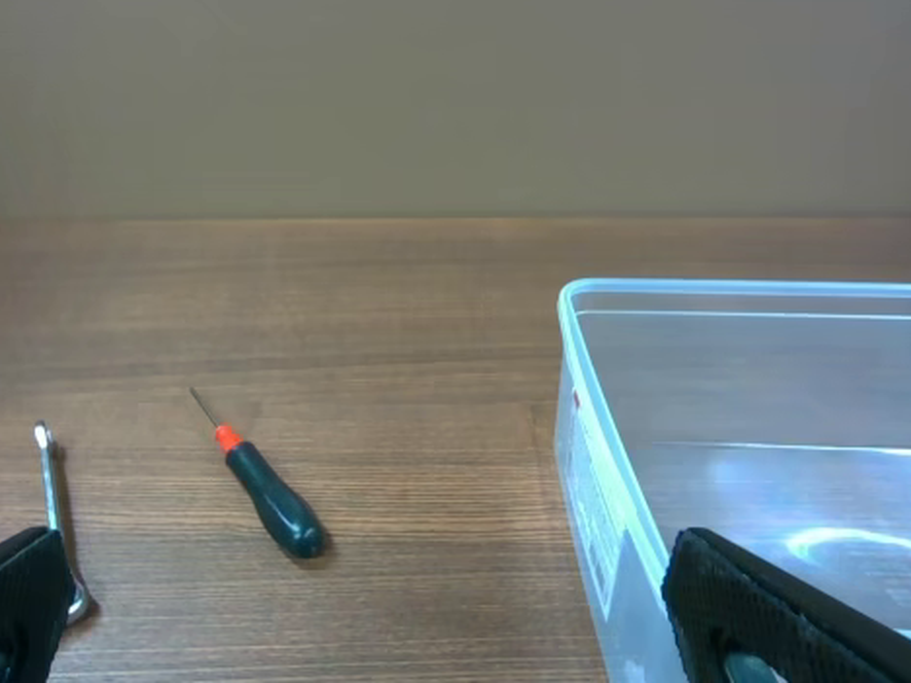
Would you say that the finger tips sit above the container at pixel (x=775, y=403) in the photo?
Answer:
No.
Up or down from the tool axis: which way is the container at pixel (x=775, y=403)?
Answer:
To aim directly at the container at pixel (x=775, y=403), the end effector must shift, in its own frame, down.
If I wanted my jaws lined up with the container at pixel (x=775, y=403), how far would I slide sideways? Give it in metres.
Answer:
Just about 0.212 m to the right.
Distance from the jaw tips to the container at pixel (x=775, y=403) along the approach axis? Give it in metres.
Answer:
Still 0.210 m.
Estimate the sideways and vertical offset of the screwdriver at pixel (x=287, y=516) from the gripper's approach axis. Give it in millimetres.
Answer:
Move 40 mm to the left and 135 mm down.
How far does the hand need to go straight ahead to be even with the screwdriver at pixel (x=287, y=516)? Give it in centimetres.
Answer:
Around 15.7 cm forward.
